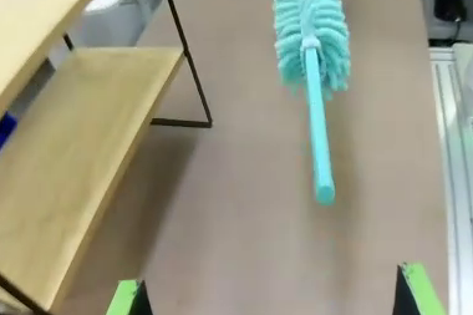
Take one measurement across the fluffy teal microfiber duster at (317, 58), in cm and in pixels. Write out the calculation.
Actual span ≈ 6.3 cm
Opposite edges: (279, 61), (348, 56)
Apparent span = sqrt((348 - 279)^2 + (61 - 56)^2) = 69 px
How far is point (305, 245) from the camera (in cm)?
56.9
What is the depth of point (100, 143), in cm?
52.9
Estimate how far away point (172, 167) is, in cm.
69.9
